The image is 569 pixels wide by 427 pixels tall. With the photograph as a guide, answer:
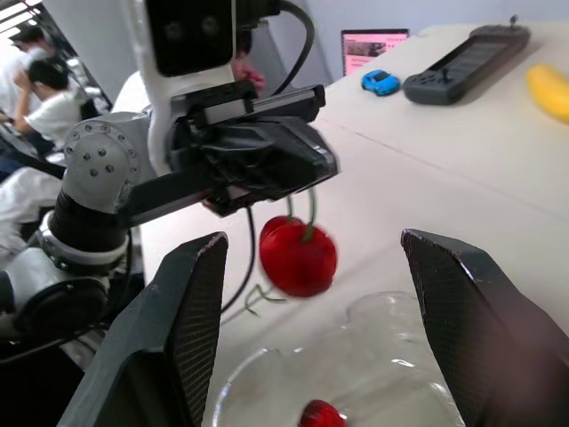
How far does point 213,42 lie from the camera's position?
15.9 cm

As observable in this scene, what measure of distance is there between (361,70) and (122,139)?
0.64m

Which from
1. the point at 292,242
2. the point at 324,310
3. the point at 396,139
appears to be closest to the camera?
the point at 292,242

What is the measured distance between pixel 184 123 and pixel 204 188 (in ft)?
0.11

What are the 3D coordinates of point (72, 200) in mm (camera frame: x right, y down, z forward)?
(-163, -12, 262)

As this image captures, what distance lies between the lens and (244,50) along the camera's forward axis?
18.8 centimetres

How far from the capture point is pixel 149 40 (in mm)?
150

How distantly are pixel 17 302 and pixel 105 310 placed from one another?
68 millimetres

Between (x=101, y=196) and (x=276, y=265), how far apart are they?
17.6 centimetres

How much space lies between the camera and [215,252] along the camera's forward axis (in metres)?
0.09

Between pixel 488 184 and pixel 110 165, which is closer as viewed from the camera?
pixel 110 165

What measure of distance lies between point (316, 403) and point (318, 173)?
217 mm

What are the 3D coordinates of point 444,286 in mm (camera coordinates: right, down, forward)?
(35, 16, 78)

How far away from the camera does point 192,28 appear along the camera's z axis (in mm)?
151

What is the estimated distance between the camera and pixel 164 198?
0.483ft

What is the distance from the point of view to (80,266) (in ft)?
0.95

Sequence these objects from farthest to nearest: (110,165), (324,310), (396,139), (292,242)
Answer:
(396,139)
(324,310)
(110,165)
(292,242)

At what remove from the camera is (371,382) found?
0.863 feet

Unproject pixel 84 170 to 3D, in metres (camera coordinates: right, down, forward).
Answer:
(-0.141, -0.032, 0.241)

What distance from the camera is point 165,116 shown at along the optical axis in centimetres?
16.7

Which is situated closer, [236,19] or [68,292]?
[236,19]

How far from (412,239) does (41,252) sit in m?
0.32

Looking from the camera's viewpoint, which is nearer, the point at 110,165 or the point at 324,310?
the point at 110,165
